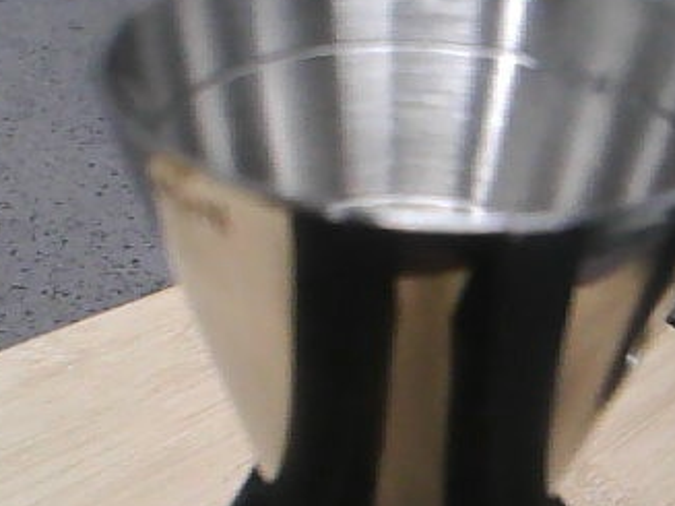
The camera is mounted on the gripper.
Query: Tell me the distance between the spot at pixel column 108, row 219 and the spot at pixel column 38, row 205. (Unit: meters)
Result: 0.026 m.
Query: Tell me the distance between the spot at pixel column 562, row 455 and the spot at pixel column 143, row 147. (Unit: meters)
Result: 0.039 m.
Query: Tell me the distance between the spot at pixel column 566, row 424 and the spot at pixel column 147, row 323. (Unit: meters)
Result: 0.220 m.
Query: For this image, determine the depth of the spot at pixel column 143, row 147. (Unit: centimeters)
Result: 6.6 cm.
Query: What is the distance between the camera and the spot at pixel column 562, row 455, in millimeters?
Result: 77 mm.
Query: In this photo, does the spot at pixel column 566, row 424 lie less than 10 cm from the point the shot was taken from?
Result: Yep.
